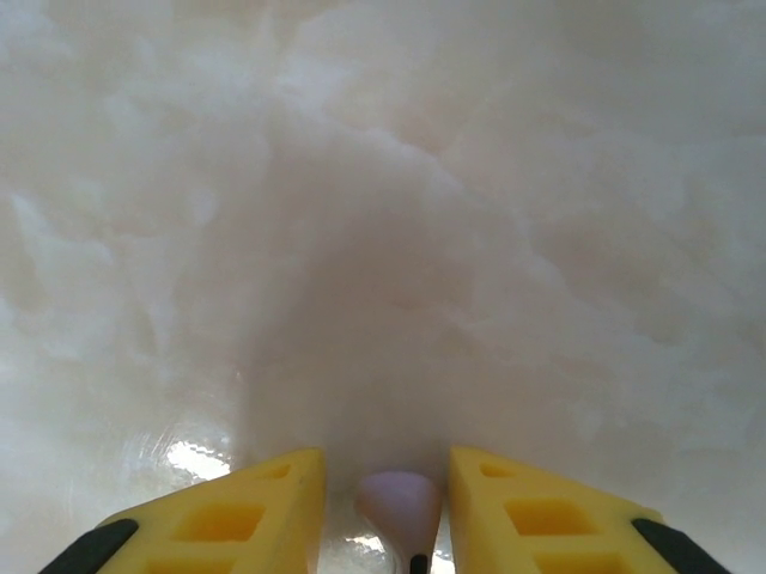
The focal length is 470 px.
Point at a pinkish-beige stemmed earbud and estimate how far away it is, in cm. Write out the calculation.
Location: (400, 502)
Endpoints: (369, 522), (438, 522)
Apparent size = 438 - 369 = 69 px
Physical size ≈ 1.3 cm
Distance = focal length * physical size / apparent size = 470 * 1.3 / 69 = 8.9 cm
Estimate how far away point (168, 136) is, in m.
0.09
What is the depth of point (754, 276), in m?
0.09
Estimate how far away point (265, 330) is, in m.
0.09
